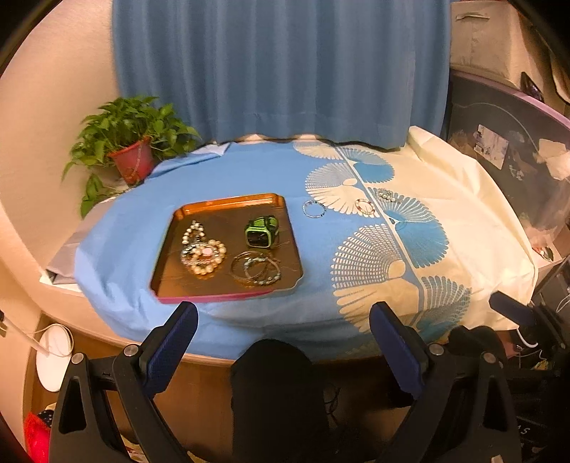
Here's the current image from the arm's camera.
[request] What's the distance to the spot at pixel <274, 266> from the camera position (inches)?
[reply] The depth is 13.9 inches.
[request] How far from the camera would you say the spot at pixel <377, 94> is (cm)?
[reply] The spot at pixel <377, 94> sits about 57.7 centimeters away.
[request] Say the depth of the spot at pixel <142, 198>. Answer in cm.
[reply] The spot at pixel <142, 198> sits about 46.6 centimeters away.
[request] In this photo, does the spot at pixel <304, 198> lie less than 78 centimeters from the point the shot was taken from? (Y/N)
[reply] Y
